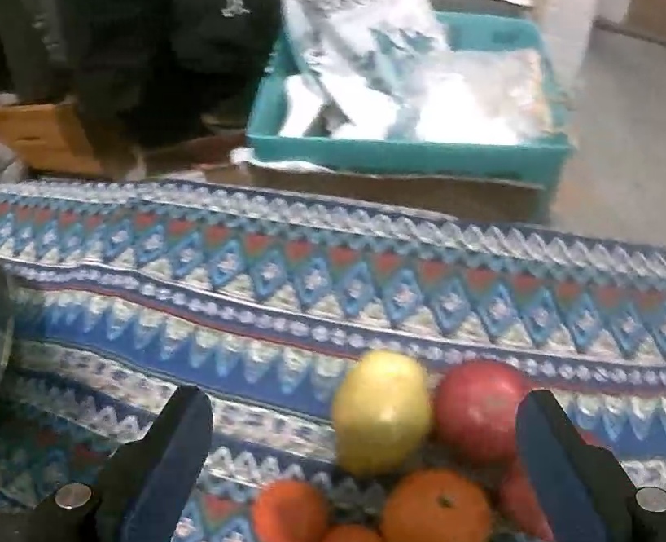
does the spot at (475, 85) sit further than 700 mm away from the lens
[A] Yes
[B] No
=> B
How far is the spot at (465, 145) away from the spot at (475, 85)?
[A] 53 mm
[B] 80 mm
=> B
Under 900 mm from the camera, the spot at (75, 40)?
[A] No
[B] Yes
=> B
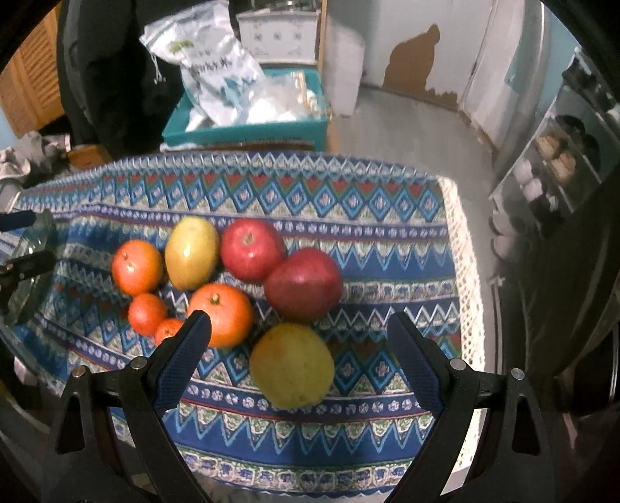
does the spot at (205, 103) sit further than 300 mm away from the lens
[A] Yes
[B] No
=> A
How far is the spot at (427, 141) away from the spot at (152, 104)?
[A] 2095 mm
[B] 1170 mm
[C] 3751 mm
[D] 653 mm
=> B
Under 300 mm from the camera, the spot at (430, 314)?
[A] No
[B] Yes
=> B
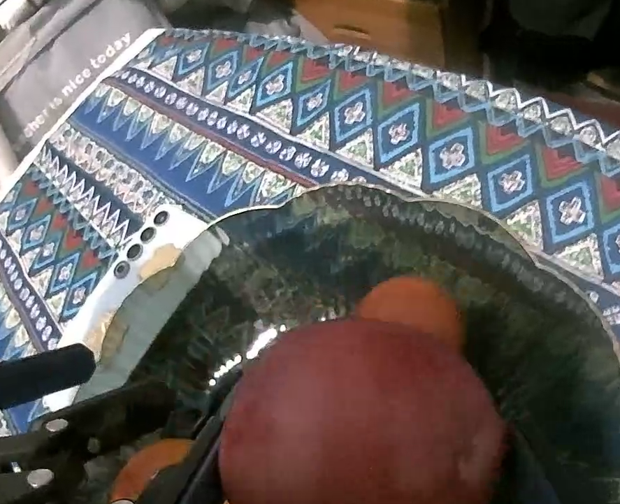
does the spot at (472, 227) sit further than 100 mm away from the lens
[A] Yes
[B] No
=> A
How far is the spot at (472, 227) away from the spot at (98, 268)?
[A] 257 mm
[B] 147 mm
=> A
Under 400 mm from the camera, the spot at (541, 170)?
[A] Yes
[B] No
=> A
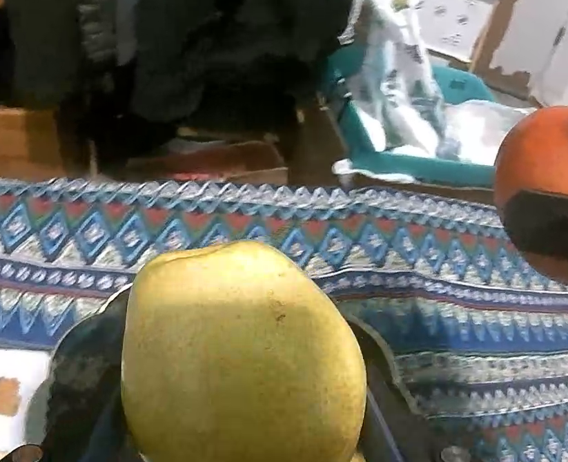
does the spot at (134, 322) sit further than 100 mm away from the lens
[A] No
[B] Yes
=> A
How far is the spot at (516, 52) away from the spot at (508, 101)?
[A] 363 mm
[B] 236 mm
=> B
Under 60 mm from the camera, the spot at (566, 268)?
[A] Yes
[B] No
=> B
